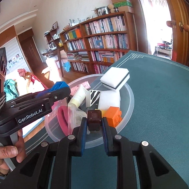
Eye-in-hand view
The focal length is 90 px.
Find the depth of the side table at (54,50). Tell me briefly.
Close to 1.851m.

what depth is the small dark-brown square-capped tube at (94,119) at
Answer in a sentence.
It's 0.113m away.

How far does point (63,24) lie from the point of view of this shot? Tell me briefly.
Close to 1.588m.

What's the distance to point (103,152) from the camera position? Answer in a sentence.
It's roughly 0.140m from the lens.

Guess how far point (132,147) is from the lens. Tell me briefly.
0.065m.

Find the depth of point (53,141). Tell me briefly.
Estimated at 0.179m.

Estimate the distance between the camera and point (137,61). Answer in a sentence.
It's roughly 0.354m from the lens.

